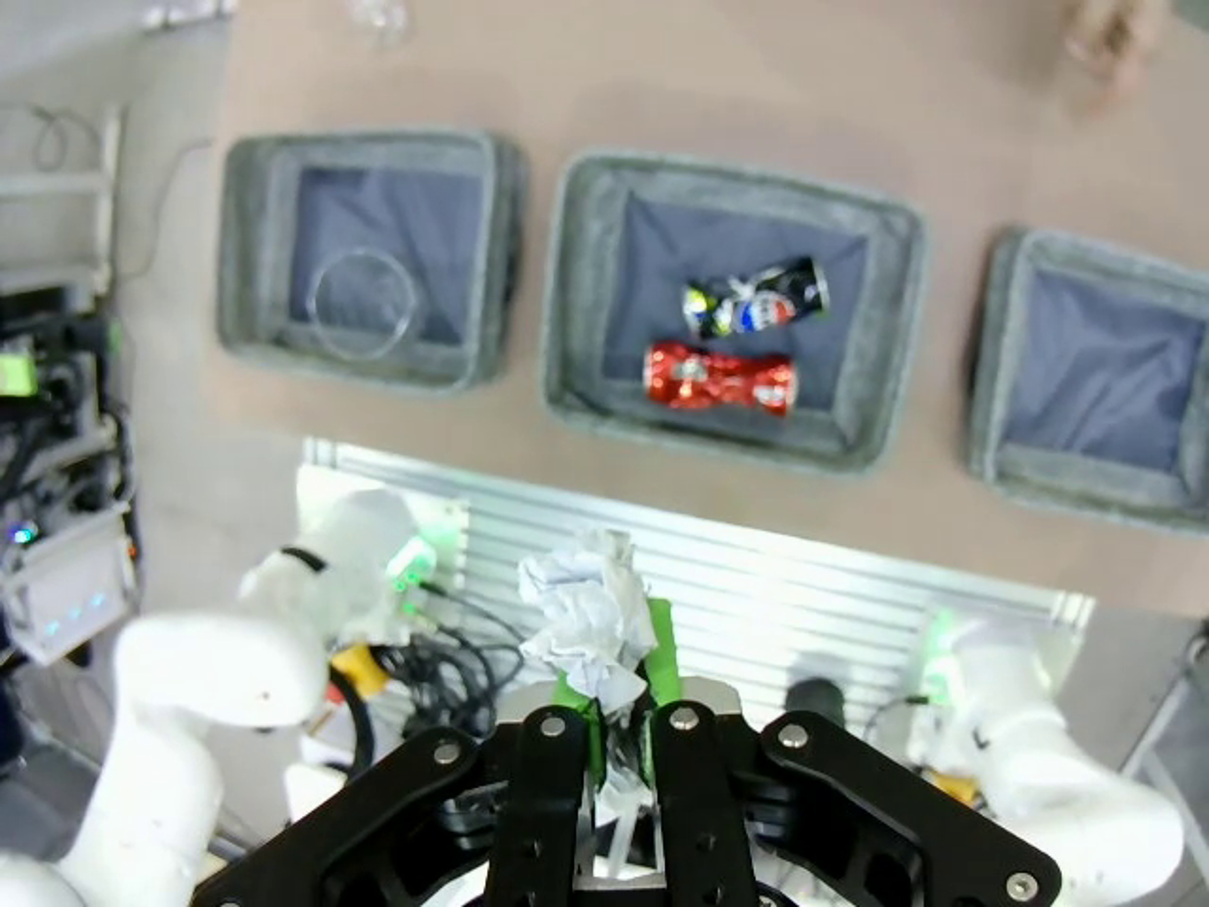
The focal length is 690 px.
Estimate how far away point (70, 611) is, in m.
1.918
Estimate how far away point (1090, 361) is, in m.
0.507
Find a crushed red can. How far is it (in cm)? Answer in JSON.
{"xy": [686, 378], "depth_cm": 55.5}
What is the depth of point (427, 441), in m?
0.675
